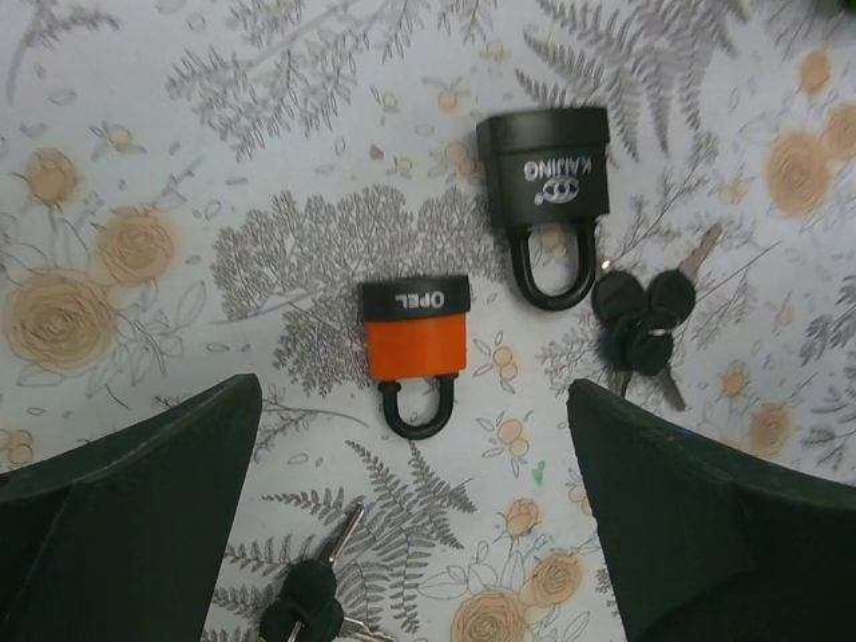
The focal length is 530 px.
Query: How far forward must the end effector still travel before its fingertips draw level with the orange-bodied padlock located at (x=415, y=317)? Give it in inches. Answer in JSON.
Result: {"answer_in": 2.2}
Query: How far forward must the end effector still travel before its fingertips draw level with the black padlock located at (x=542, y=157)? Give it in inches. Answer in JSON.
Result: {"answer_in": 4.4}
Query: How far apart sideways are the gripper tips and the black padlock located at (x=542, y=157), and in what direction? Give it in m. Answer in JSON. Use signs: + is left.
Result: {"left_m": -0.053}
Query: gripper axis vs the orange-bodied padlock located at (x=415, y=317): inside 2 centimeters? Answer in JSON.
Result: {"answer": false}
